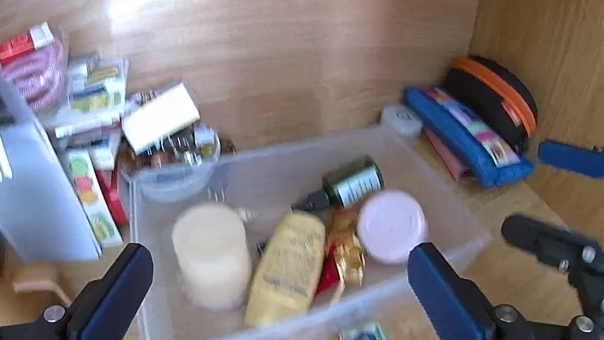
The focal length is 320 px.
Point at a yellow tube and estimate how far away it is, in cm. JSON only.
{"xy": [287, 275], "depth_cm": 23.0}
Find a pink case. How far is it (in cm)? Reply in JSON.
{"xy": [391, 226], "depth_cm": 25.3}
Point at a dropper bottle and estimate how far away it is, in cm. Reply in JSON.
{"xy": [346, 185], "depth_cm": 29.8}
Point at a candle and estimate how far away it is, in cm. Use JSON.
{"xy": [212, 255], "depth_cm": 20.4}
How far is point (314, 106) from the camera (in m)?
0.414
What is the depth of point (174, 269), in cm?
26.3
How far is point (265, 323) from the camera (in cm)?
20.6
